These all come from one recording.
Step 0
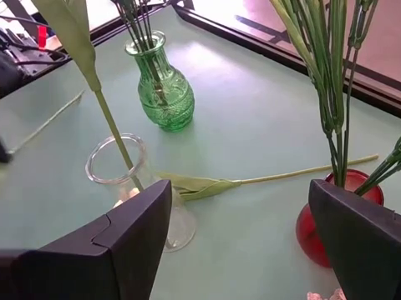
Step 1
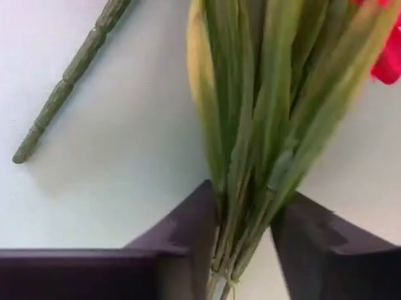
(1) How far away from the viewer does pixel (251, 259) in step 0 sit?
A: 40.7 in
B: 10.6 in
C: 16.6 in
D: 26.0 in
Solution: B
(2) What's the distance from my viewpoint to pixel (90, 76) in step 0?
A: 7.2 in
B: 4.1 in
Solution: A
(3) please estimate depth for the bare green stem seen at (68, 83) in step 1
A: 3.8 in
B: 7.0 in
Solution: A
